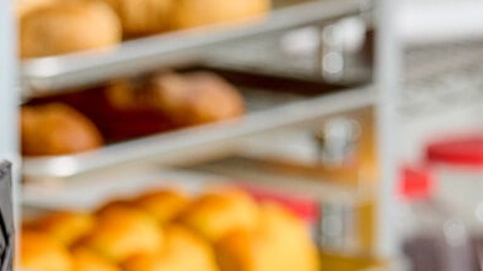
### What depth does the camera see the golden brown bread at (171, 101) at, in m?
Estimated at 2.74 meters.

